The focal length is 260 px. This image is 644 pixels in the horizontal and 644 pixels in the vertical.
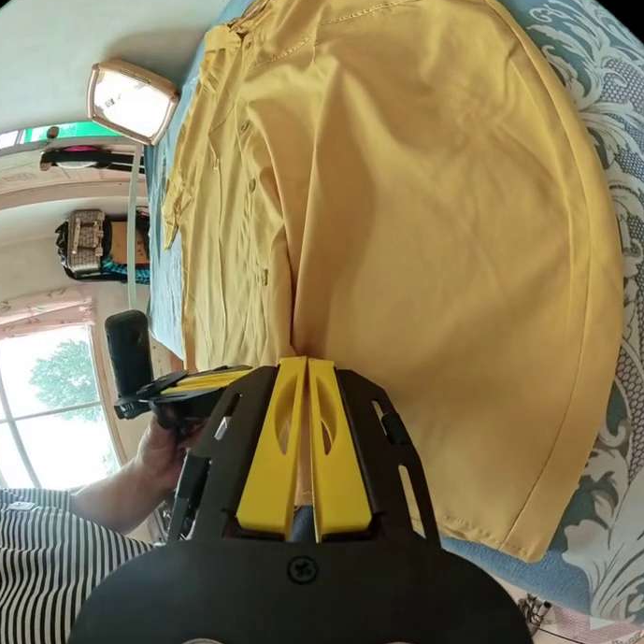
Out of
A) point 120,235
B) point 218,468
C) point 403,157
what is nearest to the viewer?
point 218,468

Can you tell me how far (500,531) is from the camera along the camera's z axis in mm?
86

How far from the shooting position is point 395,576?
35mm

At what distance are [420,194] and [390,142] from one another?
43mm

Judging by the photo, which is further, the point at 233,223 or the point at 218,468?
the point at 233,223

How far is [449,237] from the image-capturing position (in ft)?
0.415

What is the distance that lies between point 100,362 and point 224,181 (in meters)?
3.449

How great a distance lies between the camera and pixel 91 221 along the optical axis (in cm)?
173.2

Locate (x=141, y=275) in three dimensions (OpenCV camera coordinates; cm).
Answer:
(-186.1, -55.8, 233.4)

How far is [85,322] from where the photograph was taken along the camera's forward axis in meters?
2.341

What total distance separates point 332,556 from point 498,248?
0.136 metres

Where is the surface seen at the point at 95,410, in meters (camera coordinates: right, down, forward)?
(-3.093, 1.082, 2.574)

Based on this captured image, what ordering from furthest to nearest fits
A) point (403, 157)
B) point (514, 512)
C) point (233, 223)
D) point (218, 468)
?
point (233, 223)
point (403, 157)
point (514, 512)
point (218, 468)

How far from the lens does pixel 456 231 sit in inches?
4.86

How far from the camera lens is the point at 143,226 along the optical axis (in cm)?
218.8

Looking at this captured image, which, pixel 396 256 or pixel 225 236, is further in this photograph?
pixel 225 236

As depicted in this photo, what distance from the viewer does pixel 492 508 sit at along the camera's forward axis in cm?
9.5

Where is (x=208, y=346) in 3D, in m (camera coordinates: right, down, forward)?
(-0.200, 0.039, 0.433)

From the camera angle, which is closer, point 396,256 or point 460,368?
point 460,368

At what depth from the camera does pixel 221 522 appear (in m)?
0.047

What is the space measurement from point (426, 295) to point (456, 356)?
0.119ft

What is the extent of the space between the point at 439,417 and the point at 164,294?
0.909m

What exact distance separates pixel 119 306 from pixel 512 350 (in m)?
3.629
